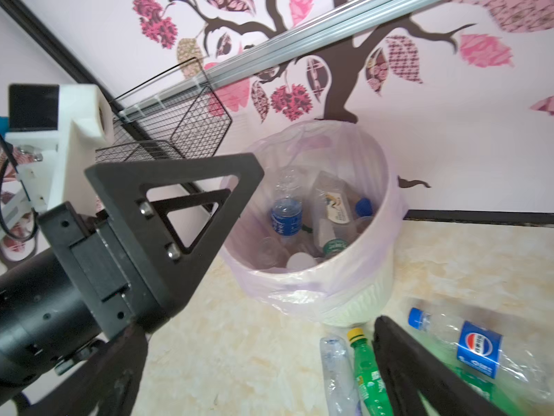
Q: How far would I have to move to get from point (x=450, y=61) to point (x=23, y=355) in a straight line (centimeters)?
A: Approx. 51.3 cm.
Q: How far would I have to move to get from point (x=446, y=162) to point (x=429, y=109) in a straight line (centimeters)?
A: Approx. 12.2 cm.
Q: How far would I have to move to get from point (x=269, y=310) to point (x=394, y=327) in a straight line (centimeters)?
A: Approx. 52.4 cm.
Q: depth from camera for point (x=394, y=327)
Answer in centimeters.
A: Approx. 8.8 cm.
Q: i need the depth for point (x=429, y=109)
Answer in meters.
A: Approx. 0.408 m.
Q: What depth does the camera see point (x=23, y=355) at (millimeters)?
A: Approx. 107 mm.
